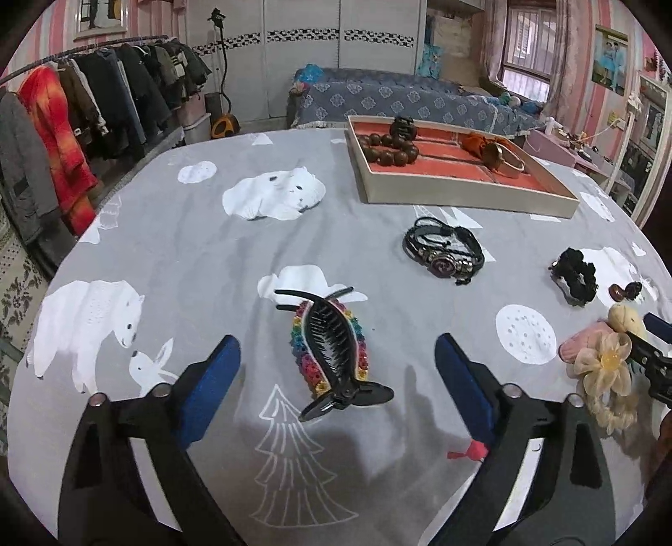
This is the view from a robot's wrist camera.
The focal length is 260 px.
Between the spot at (x=510, y=86) and the spot at (x=257, y=374), the one closer to the camera is the spot at (x=257, y=374).
In the real scene, the spot at (x=510, y=86) and the spot at (x=222, y=275) are separated by 3903 mm, point to point.
Comparing the spot at (x=482, y=185) with the spot at (x=222, y=275), the object at greater depth is the spot at (x=482, y=185).
As the crow flies, the spot at (x=482, y=185) to the spot at (x=257, y=374) is 269 mm.
The estimated depth of the spot at (x=358, y=199) from the camera is 256 mm.
Comparing the spot at (x=358, y=119) and the spot at (x=310, y=429), the more distant object is the spot at (x=358, y=119).
